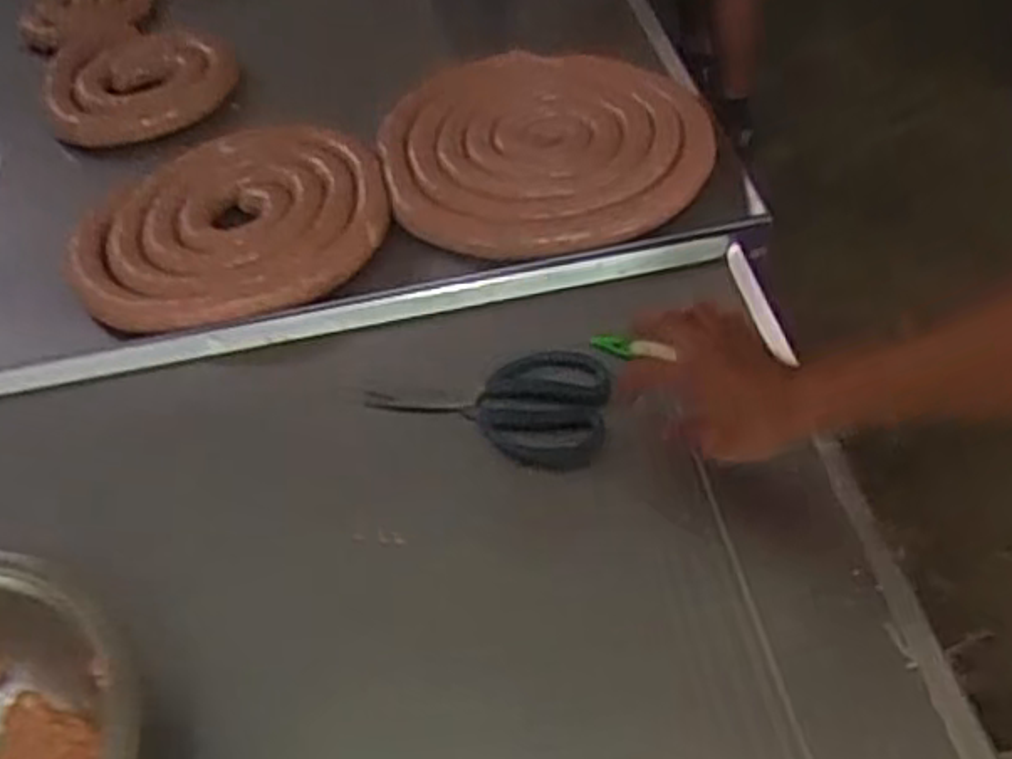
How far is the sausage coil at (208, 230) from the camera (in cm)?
97.7
